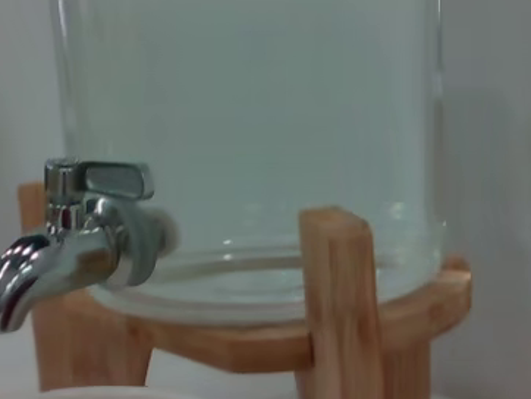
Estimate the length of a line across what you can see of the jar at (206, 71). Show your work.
Real size ≈ 13.8 cm
Edges: (60, 75), (439, 67)
Size in the image = sqrt((439 - 60)^2 + (75 - 67)^2) = 379 px
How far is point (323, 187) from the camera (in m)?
0.305
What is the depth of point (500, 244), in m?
0.453
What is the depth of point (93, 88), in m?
0.314
